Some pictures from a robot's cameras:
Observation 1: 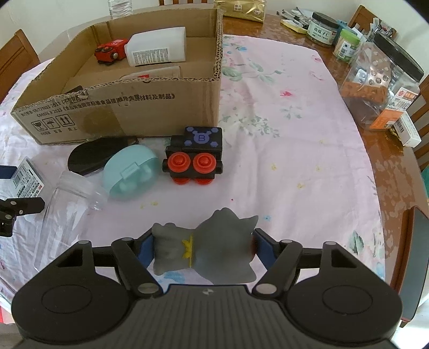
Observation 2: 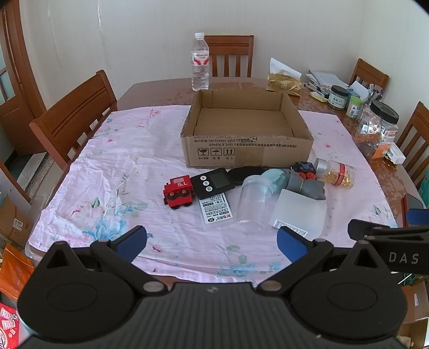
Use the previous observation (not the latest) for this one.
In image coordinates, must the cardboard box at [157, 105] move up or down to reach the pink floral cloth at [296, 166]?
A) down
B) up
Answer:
A
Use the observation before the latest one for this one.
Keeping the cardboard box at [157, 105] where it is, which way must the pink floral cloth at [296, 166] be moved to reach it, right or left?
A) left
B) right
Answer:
A
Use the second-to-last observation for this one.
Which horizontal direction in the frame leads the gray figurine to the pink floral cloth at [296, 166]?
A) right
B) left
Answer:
A
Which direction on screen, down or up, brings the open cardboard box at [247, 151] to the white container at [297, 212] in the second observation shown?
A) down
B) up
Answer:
A
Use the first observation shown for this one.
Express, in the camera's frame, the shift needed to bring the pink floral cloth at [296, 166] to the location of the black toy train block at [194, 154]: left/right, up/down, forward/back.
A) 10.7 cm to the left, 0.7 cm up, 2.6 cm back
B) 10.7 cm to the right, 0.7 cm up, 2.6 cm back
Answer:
A
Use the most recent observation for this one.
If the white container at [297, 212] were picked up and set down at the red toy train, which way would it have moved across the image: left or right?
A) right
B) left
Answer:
B
